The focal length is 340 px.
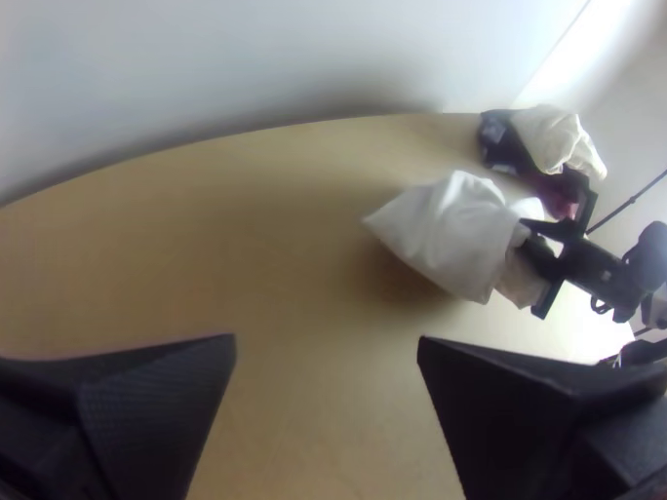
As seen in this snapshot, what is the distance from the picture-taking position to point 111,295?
0.336 m

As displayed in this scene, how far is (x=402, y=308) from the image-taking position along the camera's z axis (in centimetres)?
44.0

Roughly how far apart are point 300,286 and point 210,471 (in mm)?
247

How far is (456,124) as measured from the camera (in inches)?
27.63

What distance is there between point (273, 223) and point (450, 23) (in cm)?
60.9

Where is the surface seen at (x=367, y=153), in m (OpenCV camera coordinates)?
(0.058, -0.166, 0.561)

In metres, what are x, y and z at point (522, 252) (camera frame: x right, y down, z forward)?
(0.224, 0.002, 0.355)

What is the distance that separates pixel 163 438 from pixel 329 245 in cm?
39.7

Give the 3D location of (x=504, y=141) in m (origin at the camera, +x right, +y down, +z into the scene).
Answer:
(0.359, -0.228, 0.616)

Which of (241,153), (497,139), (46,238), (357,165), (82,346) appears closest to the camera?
(82,346)

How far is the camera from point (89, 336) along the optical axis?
30.5 centimetres

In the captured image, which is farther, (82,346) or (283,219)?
(283,219)

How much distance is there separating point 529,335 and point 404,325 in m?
0.246

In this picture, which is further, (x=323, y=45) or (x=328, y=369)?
(x=323, y=45)

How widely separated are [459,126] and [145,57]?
0.655 m

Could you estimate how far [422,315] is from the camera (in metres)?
0.444

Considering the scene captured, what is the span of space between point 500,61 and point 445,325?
81.3 cm

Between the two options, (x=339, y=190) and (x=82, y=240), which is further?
(x=339, y=190)

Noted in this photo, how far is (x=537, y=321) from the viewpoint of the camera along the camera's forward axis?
504 mm

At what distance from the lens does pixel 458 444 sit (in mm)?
79

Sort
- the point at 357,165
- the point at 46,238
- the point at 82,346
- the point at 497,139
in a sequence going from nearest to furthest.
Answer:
the point at 82,346 < the point at 46,238 < the point at 357,165 < the point at 497,139

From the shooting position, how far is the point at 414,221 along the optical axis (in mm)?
392

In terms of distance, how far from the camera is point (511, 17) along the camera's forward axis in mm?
625
